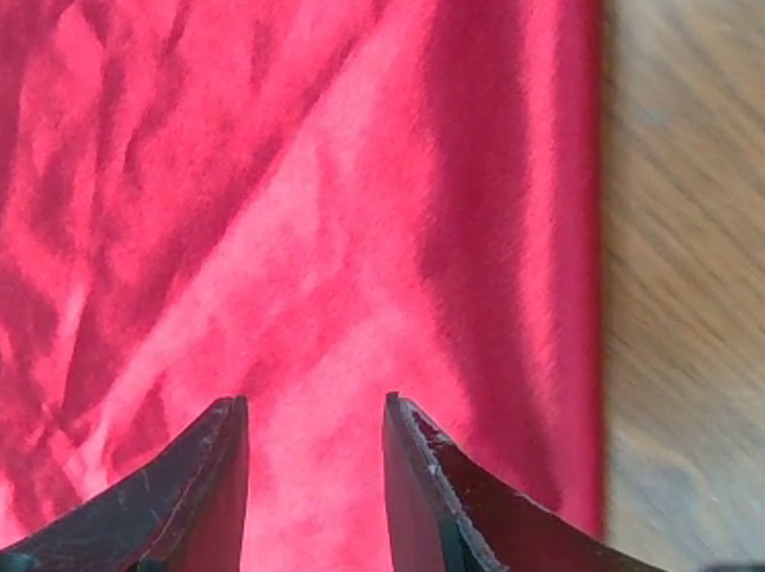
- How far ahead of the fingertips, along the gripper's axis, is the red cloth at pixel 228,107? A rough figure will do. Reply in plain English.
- The fingertips would come level with the red cloth at pixel 228,107 after a forward move of 0.08 meters.
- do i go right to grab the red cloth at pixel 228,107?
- no
